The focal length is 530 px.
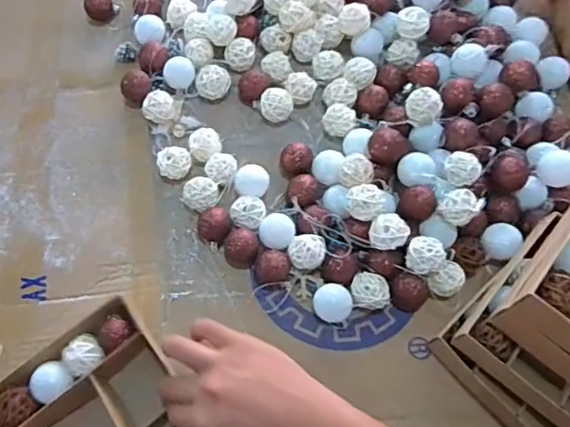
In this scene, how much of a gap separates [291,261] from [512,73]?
349mm

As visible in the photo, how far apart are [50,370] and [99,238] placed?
158 millimetres

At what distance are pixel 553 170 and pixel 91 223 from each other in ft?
1.681

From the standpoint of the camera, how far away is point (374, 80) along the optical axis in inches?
26.91

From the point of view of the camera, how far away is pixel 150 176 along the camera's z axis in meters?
0.614

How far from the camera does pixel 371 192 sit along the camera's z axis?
56.8cm

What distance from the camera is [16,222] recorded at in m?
0.570

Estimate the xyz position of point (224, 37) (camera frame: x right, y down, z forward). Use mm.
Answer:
(-77, -216, 652)

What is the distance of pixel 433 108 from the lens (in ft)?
2.051

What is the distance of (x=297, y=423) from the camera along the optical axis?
393 mm

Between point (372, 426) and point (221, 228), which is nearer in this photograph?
point (372, 426)

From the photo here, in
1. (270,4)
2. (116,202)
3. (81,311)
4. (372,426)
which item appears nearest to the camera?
(372,426)

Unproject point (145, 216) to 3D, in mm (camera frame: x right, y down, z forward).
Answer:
(-163, 3, 598)

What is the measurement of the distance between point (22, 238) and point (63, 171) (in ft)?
0.301

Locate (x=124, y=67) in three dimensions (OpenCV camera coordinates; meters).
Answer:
(-0.207, -0.188, 0.662)

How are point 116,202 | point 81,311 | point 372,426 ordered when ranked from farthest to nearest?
point 116,202 > point 81,311 > point 372,426

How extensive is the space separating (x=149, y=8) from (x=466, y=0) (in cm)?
41.2

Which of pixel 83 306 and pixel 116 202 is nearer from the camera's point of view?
pixel 83 306

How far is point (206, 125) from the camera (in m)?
0.632

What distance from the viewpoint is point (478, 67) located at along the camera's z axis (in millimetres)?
676

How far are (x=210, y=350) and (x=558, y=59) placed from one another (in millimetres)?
565

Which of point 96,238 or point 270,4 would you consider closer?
point 96,238

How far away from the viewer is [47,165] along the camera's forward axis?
600 millimetres
